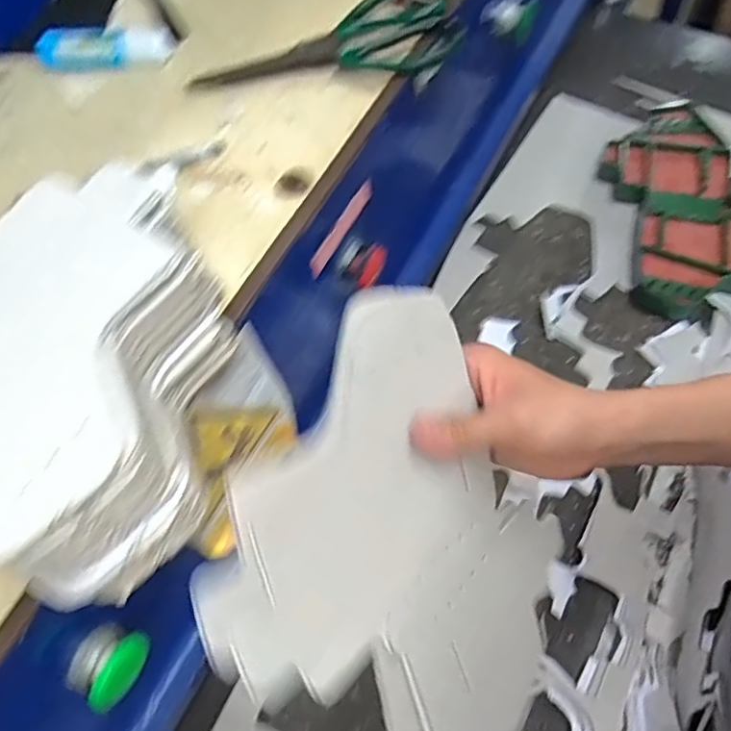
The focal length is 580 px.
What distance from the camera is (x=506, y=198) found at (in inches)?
40.99

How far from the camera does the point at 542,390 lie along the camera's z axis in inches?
12.30

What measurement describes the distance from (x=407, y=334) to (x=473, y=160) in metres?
0.445

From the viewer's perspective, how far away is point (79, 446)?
247 millimetres

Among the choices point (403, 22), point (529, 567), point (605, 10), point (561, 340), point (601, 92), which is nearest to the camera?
point (529, 567)

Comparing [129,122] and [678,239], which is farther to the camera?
[678,239]

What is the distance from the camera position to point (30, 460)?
247 millimetres

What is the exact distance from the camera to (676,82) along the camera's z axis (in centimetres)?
91.4

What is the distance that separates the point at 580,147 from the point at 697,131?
0.585 feet

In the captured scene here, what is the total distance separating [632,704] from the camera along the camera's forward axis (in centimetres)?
51.8

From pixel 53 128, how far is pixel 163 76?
0.093 metres

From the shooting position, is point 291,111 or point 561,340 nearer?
point 291,111

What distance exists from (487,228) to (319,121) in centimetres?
37.1

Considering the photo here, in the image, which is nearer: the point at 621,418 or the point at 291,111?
the point at 621,418

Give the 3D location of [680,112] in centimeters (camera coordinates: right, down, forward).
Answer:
(43.4, -34.6, 78.7)

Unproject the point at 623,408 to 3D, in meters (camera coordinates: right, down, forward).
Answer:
(0.148, 0.025, 0.319)

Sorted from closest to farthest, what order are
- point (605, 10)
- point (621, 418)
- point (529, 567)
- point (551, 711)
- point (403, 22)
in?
point (621, 418) < point (529, 567) < point (403, 22) < point (551, 711) < point (605, 10)

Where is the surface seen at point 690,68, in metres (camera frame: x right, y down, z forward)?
(0.518, -0.469, 0.914)

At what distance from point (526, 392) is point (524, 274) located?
49.1 centimetres

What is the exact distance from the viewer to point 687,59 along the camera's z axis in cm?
91.6

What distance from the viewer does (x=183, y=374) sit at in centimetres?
32.1

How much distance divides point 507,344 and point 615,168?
11.73 inches

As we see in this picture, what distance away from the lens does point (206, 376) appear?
34.3 cm
